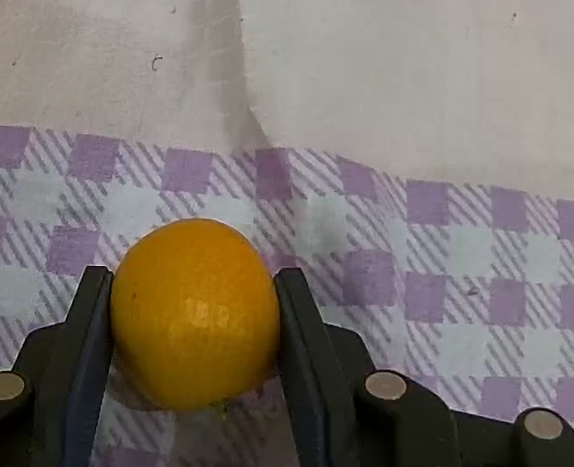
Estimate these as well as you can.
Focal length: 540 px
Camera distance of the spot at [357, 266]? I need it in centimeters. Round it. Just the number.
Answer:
13
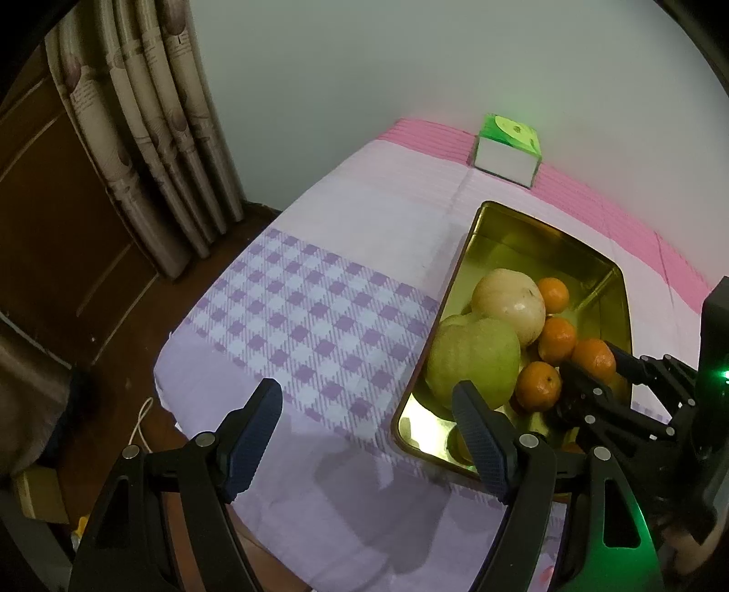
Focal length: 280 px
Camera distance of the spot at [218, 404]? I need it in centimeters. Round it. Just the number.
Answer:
20
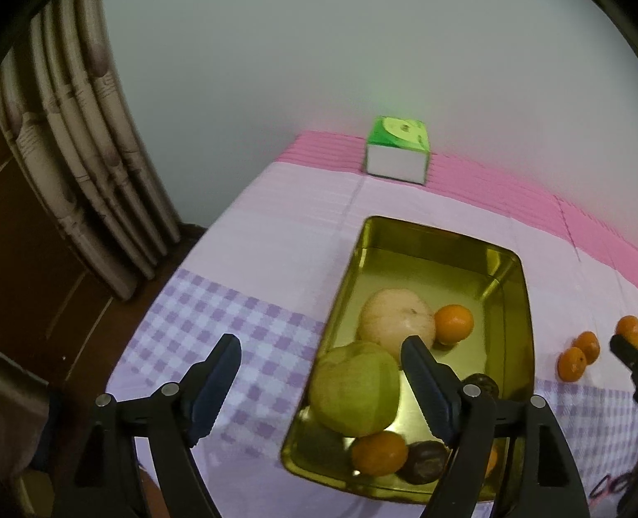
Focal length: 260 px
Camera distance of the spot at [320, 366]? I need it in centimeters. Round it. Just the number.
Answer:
16
